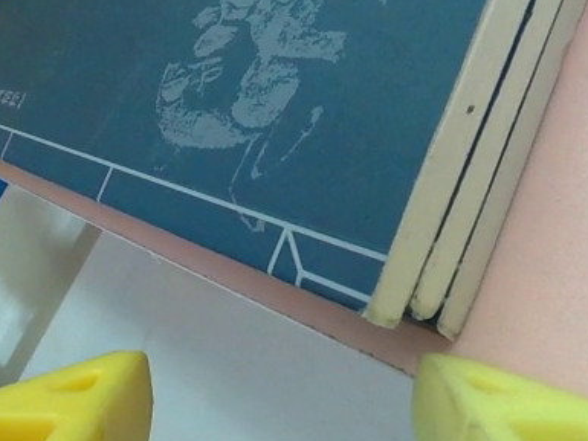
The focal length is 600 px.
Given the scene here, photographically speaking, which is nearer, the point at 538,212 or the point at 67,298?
the point at 538,212

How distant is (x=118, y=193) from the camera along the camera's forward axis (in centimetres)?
11.5

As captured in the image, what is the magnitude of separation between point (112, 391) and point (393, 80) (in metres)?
0.056

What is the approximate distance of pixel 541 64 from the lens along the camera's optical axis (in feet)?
0.311

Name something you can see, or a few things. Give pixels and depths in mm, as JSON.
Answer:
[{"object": "books", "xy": [295, 29], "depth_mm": 100}]

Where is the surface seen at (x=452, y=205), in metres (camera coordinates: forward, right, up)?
(0.084, 0.022, 0.002)

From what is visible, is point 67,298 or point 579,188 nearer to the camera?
point 579,188

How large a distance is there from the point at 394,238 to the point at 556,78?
0.047 m

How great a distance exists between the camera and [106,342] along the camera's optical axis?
30.20 inches

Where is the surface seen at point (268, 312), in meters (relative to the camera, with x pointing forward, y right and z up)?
(0.638, -0.028, -0.095)

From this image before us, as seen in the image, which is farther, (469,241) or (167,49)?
(167,49)

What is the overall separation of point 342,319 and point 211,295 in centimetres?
60.2

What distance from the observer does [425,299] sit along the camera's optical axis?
0.282 ft

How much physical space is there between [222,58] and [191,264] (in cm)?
4.6

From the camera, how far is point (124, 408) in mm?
81

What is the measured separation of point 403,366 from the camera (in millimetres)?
98

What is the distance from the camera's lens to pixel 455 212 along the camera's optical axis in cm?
8.5

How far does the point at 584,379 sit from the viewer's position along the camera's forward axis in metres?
0.082
